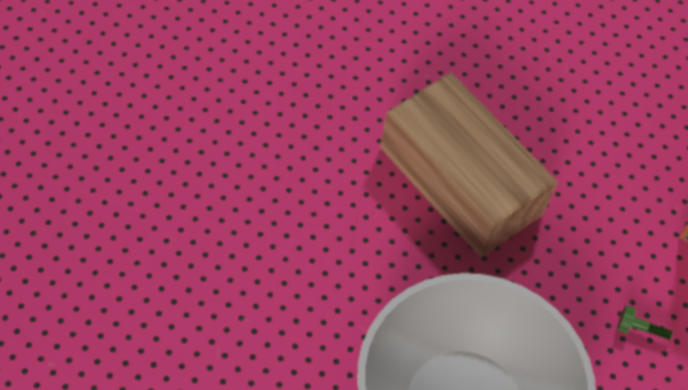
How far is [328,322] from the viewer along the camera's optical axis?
1.755 ft

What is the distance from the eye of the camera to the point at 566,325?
507 millimetres

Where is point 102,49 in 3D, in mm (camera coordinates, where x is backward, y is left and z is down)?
(-599, 119, -71)

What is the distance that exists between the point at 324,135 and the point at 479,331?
123 mm

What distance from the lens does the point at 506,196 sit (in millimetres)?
536

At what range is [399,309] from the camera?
0.509 metres

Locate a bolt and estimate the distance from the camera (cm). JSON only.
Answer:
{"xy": [641, 325], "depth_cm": 53.7}

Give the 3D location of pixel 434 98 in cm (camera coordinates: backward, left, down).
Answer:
(-56.0, -4.1, -4.4)

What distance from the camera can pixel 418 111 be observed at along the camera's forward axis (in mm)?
555

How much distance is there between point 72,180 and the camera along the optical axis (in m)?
0.560

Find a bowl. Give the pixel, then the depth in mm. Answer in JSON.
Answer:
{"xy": [476, 386], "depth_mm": 521}

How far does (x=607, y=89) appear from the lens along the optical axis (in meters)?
0.610

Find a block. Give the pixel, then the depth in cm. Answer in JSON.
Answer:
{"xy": [467, 164], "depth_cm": 54.3}

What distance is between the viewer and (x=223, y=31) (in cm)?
61.0
